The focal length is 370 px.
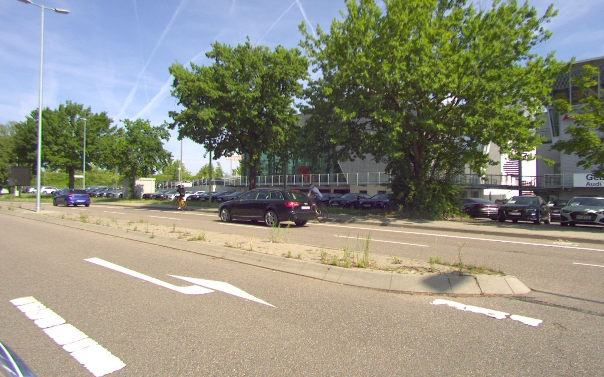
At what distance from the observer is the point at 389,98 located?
18546 millimetres

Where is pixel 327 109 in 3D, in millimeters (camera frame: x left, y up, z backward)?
(-1295, 3887, -18598)

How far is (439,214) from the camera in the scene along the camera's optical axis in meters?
18.0

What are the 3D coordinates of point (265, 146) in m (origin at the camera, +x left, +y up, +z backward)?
(2.78, 3.11, -28.36)

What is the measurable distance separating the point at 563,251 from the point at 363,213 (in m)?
12.0

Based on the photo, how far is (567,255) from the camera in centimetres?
838

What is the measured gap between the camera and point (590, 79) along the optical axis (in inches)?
540

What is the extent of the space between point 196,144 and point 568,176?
28.9 metres

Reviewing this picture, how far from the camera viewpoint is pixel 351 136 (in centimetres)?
1977

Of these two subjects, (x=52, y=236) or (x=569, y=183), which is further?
(x=569, y=183)

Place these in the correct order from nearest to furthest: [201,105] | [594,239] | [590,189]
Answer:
[594,239] → [201,105] → [590,189]

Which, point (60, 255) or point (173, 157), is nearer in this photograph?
point (60, 255)

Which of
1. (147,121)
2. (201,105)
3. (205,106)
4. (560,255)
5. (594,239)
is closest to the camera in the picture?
(560,255)

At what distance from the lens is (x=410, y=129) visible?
18671 millimetres

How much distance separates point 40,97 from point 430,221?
784 inches

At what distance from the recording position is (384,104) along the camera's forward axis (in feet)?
67.6

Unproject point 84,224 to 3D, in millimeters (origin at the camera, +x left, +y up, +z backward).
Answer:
(7206, -1163, -12414)

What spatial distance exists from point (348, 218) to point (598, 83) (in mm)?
11491

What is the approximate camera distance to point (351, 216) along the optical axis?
1981 cm

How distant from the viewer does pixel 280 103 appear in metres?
22.7

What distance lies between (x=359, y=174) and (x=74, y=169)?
139ft

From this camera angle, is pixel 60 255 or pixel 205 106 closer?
pixel 60 255

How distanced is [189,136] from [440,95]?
1547 centimetres
